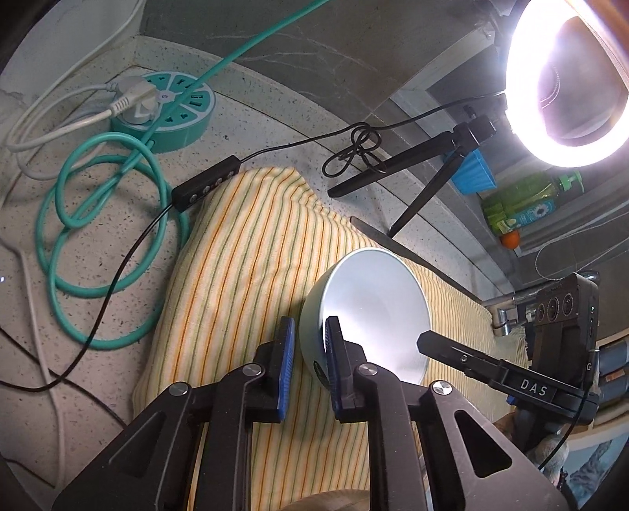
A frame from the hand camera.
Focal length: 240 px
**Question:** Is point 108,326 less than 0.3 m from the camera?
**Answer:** Yes.

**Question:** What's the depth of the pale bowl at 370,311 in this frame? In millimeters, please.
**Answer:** Approximately 179 mm.

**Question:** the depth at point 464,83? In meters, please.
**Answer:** Its depth is about 0.275 m.

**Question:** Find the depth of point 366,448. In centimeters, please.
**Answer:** That's 16.9 cm.

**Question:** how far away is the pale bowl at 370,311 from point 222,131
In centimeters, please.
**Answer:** 24.3 cm or so.

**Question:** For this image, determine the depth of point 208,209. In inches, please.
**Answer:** Its depth is about 6.5 in.

